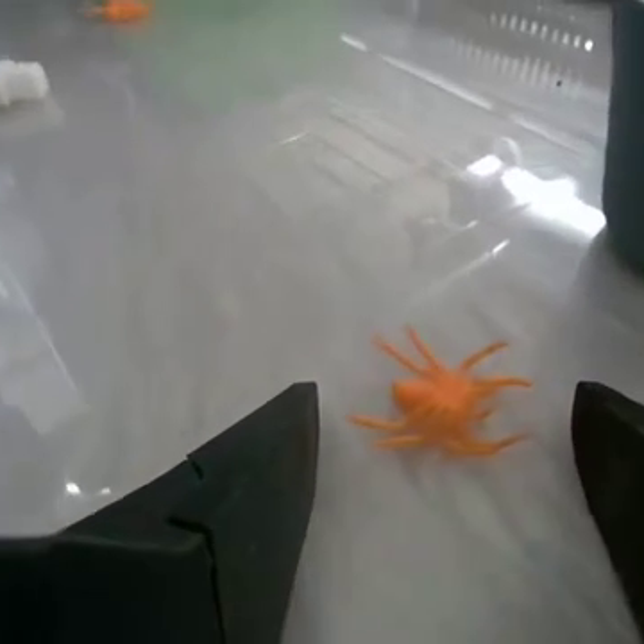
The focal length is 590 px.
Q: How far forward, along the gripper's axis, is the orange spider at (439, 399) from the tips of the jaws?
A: The orange spider at (439, 399): 0.008 metres.
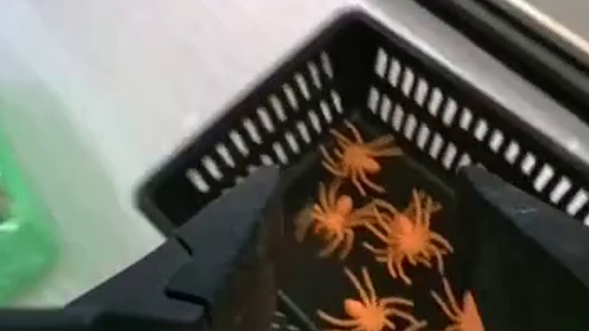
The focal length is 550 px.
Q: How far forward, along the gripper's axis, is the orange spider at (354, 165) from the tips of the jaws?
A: The orange spider at (354, 165): 0.119 metres.
